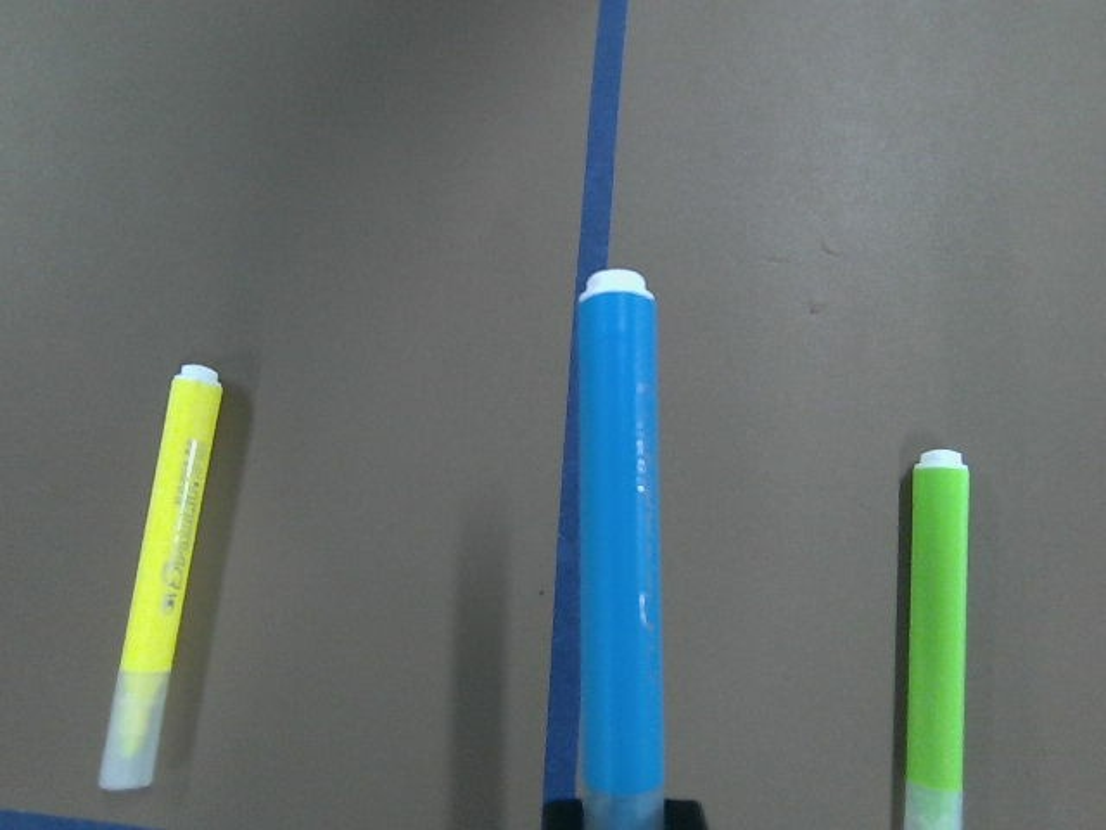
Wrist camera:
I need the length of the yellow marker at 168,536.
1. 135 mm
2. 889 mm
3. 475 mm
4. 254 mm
1
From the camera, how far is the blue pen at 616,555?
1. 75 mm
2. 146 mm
2
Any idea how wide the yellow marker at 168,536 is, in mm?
16 mm
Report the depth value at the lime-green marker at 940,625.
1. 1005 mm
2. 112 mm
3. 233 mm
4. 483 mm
3
